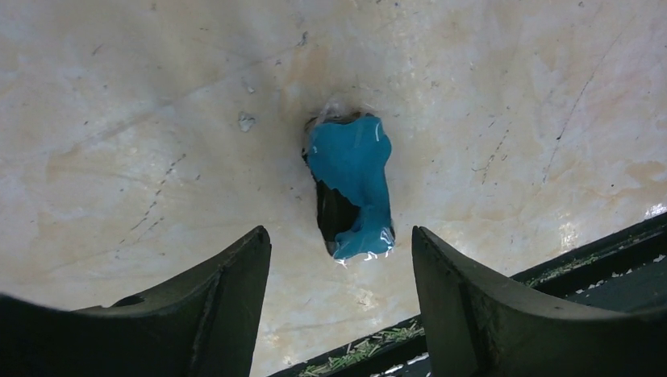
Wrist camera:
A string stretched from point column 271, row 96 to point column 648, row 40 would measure 19.2 cm.
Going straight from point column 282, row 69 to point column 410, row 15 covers 6.0 cm.
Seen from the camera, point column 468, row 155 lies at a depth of 18.6 cm.
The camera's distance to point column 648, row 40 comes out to 17.3 cm.
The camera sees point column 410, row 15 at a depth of 14.9 cm.
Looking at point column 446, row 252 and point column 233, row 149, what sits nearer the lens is point column 446, row 252.
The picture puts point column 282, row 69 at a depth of 15.1 cm.
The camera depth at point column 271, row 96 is 15.5 cm.
